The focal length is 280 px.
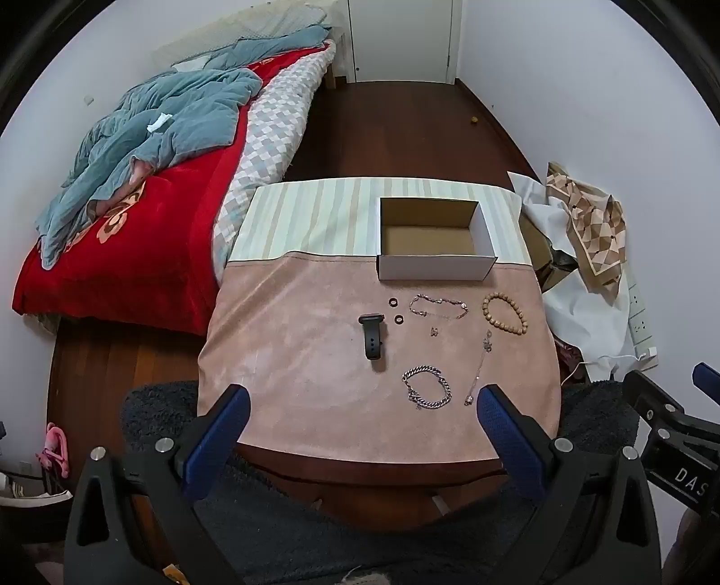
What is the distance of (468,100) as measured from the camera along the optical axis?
1.606 metres

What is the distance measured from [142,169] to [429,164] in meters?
1.245

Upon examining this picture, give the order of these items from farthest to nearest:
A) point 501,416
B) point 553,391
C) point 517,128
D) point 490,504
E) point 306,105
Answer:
point 517,128 > point 306,105 > point 553,391 > point 490,504 > point 501,416

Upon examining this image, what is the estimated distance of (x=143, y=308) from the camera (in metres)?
0.580

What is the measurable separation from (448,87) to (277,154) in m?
2.080

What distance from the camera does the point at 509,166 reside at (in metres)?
1.227

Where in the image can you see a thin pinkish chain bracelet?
[438, 307]

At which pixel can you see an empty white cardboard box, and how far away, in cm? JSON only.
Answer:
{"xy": [435, 266], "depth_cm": 40.4}

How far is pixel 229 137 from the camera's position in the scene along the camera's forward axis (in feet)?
1.927

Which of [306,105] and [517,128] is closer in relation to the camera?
[306,105]

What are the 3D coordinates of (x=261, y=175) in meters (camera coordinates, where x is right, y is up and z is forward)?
(-0.243, 0.315, 0.583)

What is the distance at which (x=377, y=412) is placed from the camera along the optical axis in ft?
1.180

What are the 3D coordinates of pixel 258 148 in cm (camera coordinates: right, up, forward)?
(-27.6, 41.9, 61.4)

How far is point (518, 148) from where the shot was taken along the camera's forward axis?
3.885ft

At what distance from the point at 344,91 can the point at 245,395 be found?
2.381m

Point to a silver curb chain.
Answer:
[428, 387]

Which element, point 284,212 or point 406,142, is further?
point 406,142

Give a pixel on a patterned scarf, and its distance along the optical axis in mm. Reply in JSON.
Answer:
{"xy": [590, 225], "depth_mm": 659}

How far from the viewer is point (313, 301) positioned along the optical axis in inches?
17.19

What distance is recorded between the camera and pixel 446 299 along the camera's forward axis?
424mm

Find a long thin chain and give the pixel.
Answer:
(480, 367)

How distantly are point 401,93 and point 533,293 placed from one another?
2020 millimetres

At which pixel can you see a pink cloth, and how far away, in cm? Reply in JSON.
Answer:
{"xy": [293, 360], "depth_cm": 39.7}
